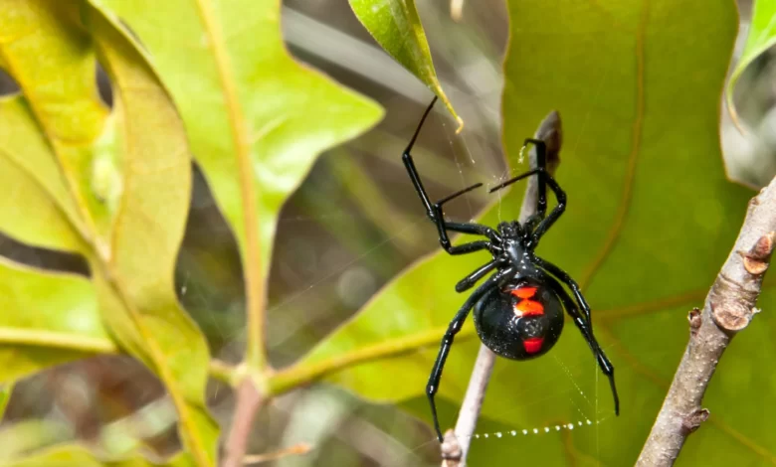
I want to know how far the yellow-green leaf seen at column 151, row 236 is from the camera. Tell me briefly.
Depth: 11.0 centimetres.
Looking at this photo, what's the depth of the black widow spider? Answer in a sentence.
I'd say 12.2 centimetres.
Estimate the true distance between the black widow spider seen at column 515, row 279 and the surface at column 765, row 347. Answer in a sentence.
The distance is about 2.8 centimetres.
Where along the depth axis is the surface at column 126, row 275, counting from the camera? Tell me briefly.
11.2 centimetres.
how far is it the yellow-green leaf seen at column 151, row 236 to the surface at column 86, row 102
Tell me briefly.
Roughly 1.5 centimetres.
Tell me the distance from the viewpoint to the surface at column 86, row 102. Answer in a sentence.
The surface at column 86, row 102 sits about 10.7 centimetres away.
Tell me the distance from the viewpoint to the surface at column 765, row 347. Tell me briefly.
About 10.5 centimetres from the camera.
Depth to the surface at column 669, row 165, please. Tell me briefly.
Roughly 10.4 centimetres.
